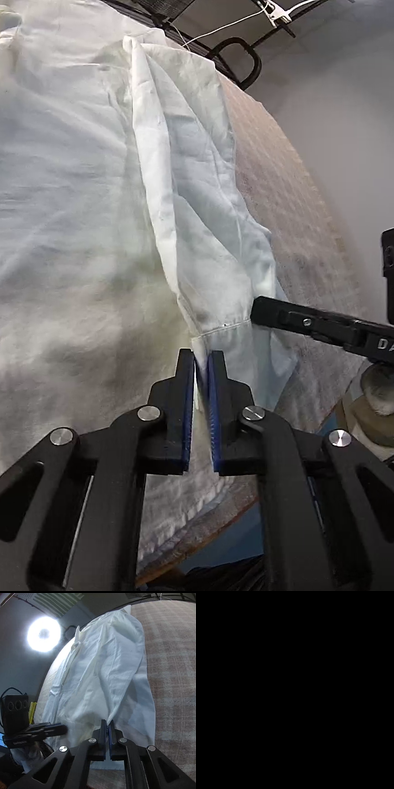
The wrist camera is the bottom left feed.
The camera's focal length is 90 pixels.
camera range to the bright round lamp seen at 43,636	570 millimetres
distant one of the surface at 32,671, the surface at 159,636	the surface at 32,671
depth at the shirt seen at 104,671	174 millimetres
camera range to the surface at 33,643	559 millimetres
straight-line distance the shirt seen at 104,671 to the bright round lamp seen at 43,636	735 millimetres
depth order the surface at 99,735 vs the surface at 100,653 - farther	the surface at 100,653
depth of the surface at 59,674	336 millimetres
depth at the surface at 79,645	319 millimetres
